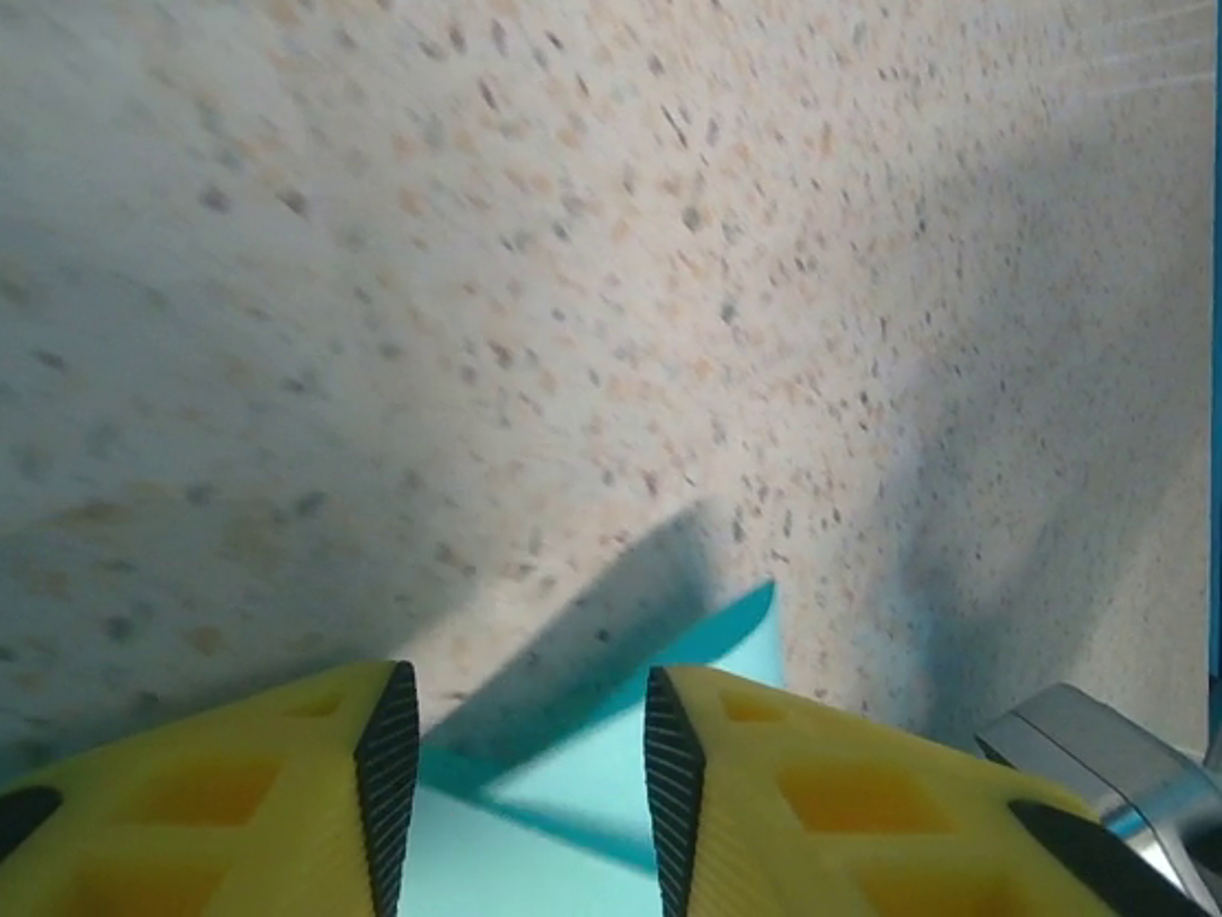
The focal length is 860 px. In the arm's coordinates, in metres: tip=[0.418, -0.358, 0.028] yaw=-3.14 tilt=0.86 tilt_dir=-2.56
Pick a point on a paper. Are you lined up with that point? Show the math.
Paper: pixel (553, 830)
Going straight down, the gripper lands at: (445, 665)
Gap right in the picture ≈ 0.018 m
Gap up in the picture ≈ -0.027 m
Picture right, in the arm's axes = (cos(yaw), sin(yaw)) = (cos(-3.14), sin(-3.14)) = (-1.000, -0.002)
Picture up, in the arm's axes = (-sin(yaw), cos(yaw)) = (0.002, -1.000)
Move = gap right × picture right + gap up × picture up = 0.018 × (-1.000, -0.002) + (-0.027) × (0.002, -1.000) = (-0.018, 0.027) m
Target = tip + move = (0.418, -0.358) + (-0.018, 0.027) = (0.400, -0.331) m
Distance to move = √((-0.018)² + 0.027²) = 0.032 m
Lined up (within 0.02 m)? 0.032 ≥ 0.02, so no
